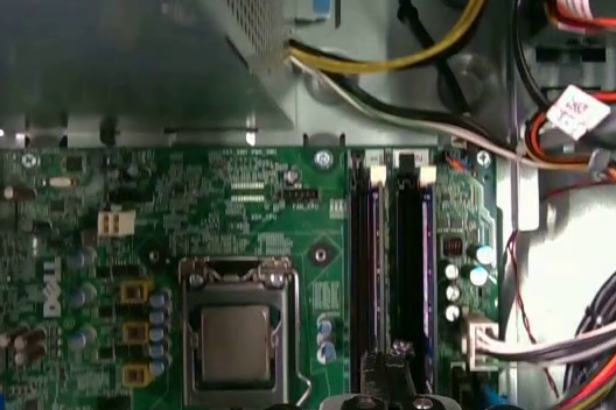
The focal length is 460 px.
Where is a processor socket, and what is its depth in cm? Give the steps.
Pixel: (237, 344)
Edge pixels: (235, 305), (235, 386)
Apparent size = 386 - 305 = 81 px
Actual size: about 3.5 cm
Depth = focal length * actual size / apparent size = 460 * 3.5 / 81 = 19.9 cm
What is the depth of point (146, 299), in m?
0.20
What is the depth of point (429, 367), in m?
0.19
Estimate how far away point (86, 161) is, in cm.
20.8
